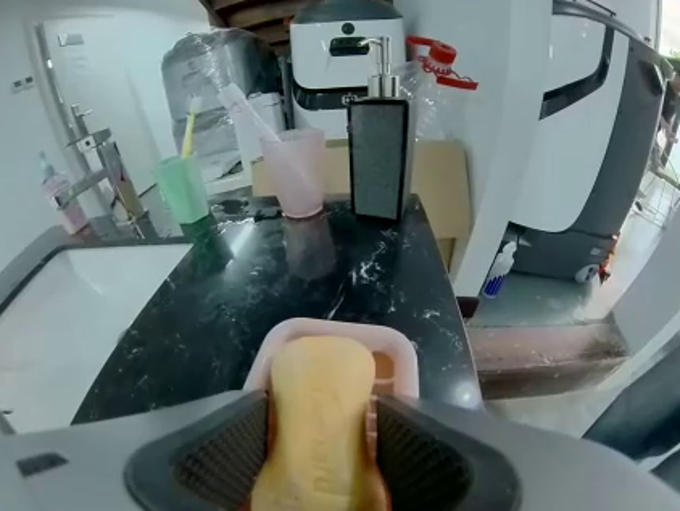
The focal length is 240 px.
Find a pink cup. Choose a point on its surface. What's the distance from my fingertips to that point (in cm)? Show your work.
Where the fingertips would meet: at (310, 390), depth ≈ 10.7 cm
Pink cup: at (297, 157), depth ≈ 25.9 cm
Ahead = object depth − fingertip depth = 25.9 − 10.7 = 15.2 cm
Right of the fingertips ≈ -2.5 cm
Down from the fingertips ≈ -18.9 cm
Distance = √(ahead² + right² + down²) = √(15.2² + (-2.5)² + (-18.9)²) = 24.4 cm
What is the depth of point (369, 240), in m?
0.253
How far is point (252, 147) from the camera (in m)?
0.861
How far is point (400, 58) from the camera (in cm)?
84.2
